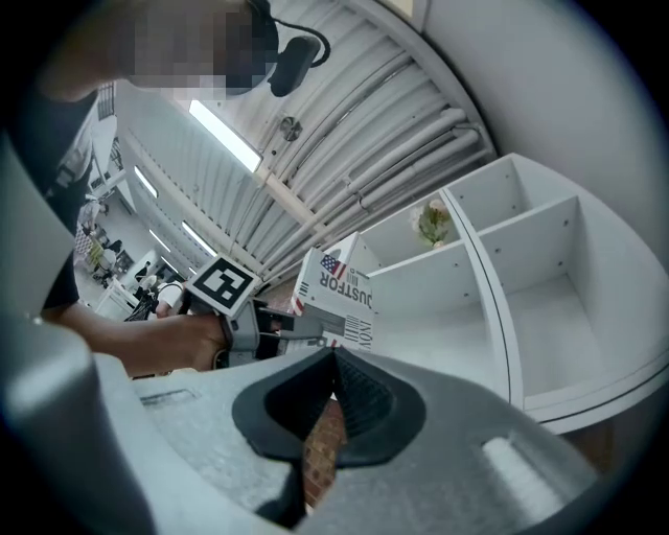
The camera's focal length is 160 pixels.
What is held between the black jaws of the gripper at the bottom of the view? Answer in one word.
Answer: Nothing
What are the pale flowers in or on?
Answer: The white shelf unit
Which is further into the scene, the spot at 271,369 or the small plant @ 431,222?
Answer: The small plant @ 431,222
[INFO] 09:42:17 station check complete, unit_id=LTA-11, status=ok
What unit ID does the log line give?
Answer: LTA-11
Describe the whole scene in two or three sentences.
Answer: A fisheye view from a gripper looks up at a white shelf unit with open compartments in a room with a white ribbed ceiling, pipes and strip lights. On the left, a person with a blurred face wears a head-mounted device and holds another gripper with a black-and-white square marker on it. That gripper is by a white box-like or book-like object printed with a flag and large letters, and there are flowers in the shelf.
